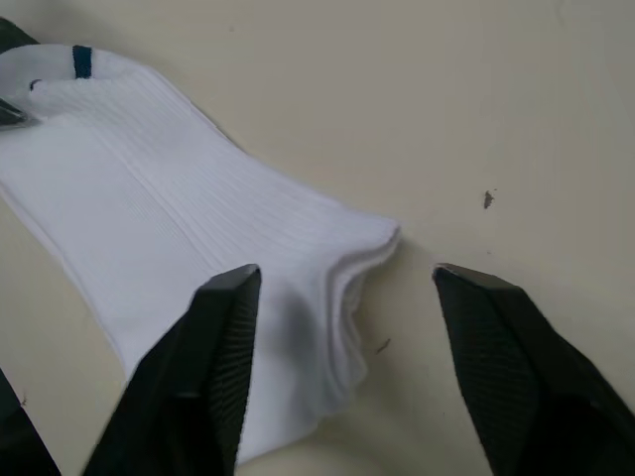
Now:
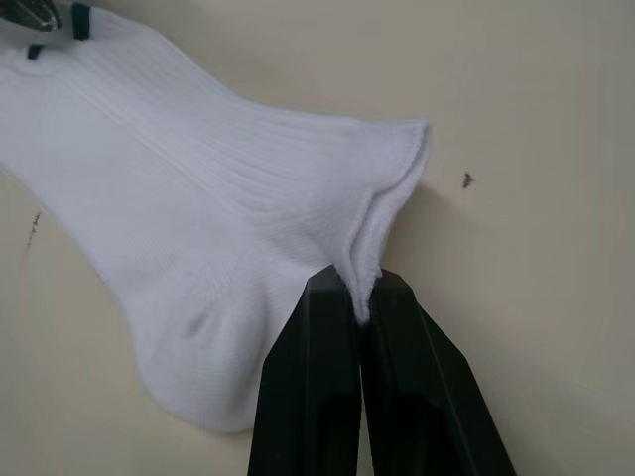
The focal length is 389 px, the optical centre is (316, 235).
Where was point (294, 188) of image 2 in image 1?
[321, 242]
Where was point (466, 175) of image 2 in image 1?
[487, 194]
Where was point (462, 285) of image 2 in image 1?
hidden
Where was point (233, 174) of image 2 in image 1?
[262, 225]
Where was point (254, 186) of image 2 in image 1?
[283, 239]
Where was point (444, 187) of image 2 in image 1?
[467, 215]
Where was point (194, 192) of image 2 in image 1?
[229, 246]
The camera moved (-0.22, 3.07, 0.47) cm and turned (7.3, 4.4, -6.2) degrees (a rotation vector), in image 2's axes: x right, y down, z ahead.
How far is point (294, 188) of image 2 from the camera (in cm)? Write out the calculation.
In image 1: (321, 242)
Lens distortion: small
Corrected for the turn = (321, 242) rotated by (-7.3, -4.4, 6.2) degrees = (288, 291)
Parallax in y = 291 - 188 = 103 px
Pixels from centre = 291 - 235 = 56 px
Depth = (focal length * move down - pixels from centre * move ahead) / parallax = (389 * 3.07 - 56 * 0.47) / 103 = (1194.23 - 26.32) / 103 = 1167.91 / 103 = 11.3 cm
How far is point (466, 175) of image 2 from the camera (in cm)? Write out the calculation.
In image 1: (487, 194)
Lens distortion: small
Corrected for the turn = (487, 194) rotated by (-7.3, -4.4, 6.2) degrees = (453, 261)
Parallax in y = 261 - 175 = 86 px
Pixels from centre = 261 - 235 = 26 px
Depth = (focal length * move down - pixels from centre * move ahead) / parallax = (389 * 3.07 - 26 * 0.47) / 86 = (1194.23 - 12.22) / 86 = 1182.01 / 86 = 13.7 cm
